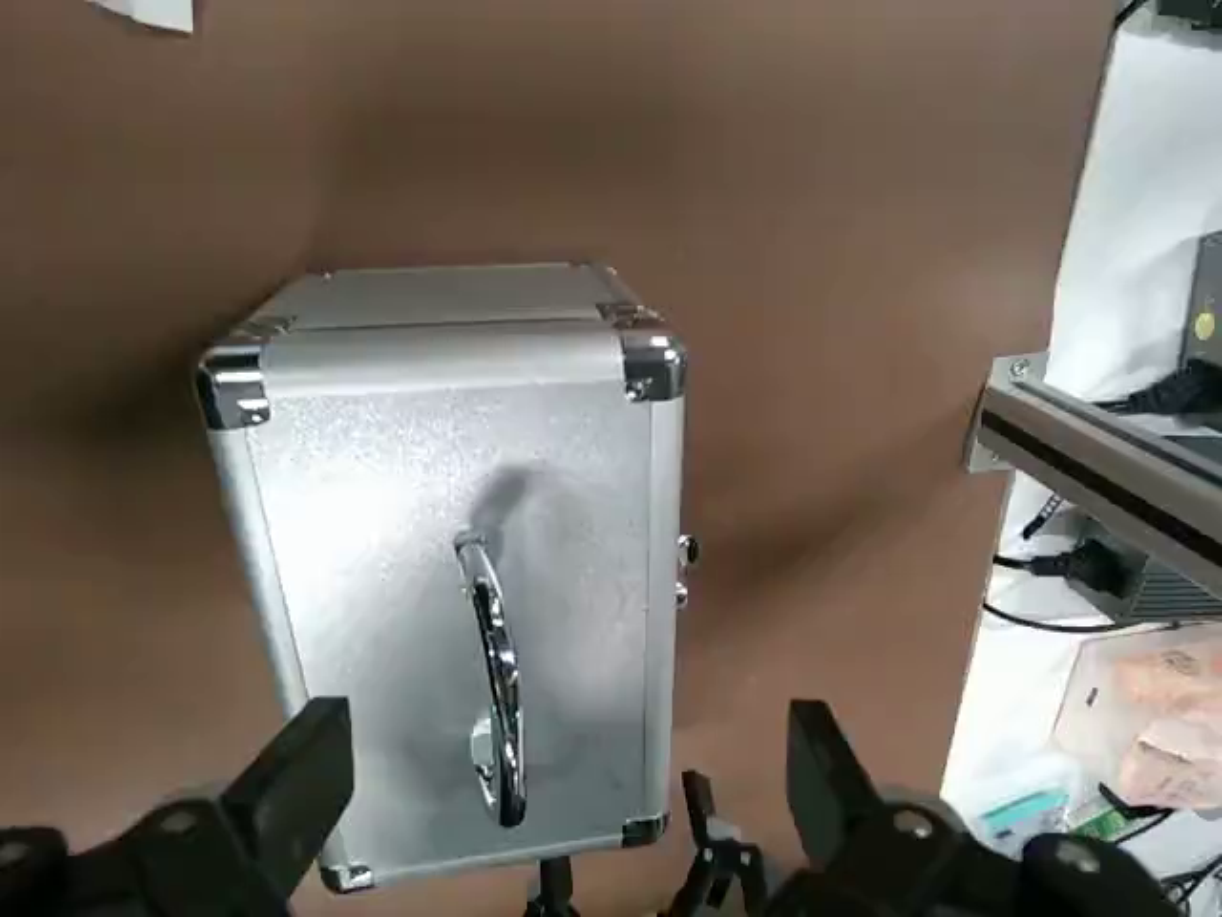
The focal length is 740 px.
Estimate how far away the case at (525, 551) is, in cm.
25.9
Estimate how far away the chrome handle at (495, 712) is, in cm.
26.0
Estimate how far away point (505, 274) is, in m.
0.351
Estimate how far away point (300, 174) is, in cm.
34.0
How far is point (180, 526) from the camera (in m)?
0.401
